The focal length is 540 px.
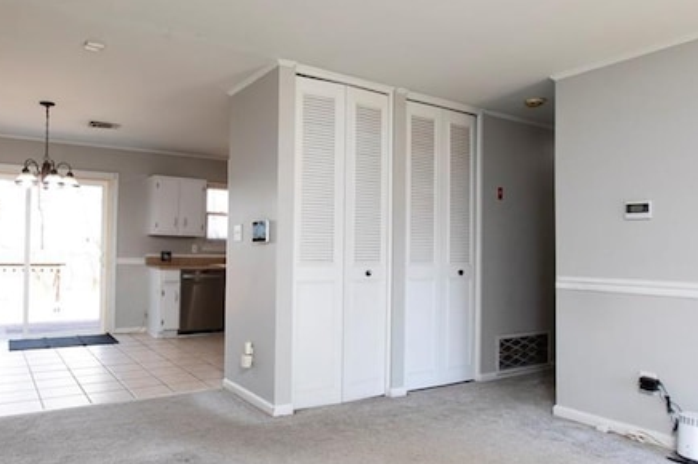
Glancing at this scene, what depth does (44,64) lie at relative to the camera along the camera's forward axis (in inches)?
145

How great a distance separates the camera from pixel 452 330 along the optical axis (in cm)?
456

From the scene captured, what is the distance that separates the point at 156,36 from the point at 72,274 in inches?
189

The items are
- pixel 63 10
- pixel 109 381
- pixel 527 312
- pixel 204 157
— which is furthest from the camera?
pixel 204 157

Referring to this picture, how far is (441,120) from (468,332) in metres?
1.81

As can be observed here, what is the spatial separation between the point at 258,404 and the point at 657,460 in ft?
7.90

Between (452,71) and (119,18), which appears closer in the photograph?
(119,18)

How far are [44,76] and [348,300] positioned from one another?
110 inches

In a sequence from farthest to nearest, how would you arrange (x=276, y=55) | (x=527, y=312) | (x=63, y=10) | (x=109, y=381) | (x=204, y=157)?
(x=204, y=157) → (x=527, y=312) → (x=109, y=381) → (x=276, y=55) → (x=63, y=10)

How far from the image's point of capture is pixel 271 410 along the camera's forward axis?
3531 mm

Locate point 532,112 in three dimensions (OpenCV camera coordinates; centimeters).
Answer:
(160, -104, 485)

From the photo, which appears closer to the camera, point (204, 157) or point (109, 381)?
point (109, 381)

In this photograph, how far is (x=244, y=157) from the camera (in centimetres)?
404

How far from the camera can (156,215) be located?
22.1 feet

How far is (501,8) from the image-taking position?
9.44ft

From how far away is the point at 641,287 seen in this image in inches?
131

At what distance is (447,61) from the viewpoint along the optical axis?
363cm

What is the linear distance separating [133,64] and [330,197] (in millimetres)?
1625

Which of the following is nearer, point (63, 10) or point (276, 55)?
point (63, 10)

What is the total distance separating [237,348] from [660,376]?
9.13ft

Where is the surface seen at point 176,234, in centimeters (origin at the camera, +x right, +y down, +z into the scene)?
(-227, 4, 697)

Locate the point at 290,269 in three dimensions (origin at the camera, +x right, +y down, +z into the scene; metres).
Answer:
(-0.40, 0.26, 3.64)

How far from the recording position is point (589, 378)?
354 centimetres
